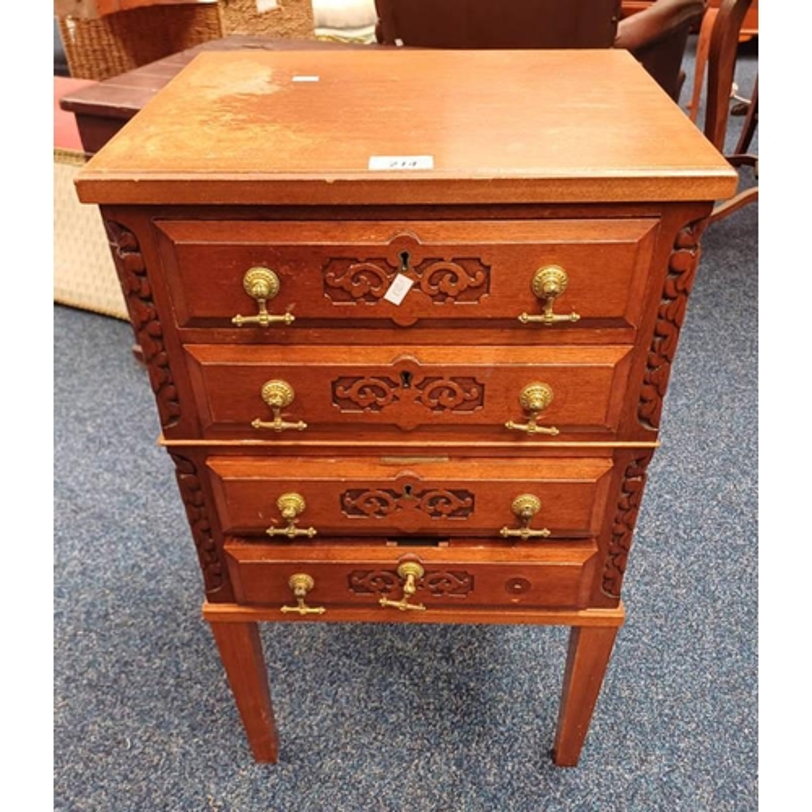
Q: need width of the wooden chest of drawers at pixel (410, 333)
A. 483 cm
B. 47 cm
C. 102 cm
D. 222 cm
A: B
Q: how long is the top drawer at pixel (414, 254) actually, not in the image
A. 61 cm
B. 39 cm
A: B
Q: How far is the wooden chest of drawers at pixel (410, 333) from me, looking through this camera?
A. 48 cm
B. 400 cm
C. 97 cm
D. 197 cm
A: C
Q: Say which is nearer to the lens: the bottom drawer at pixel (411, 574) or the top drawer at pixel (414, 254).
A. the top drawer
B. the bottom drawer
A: A
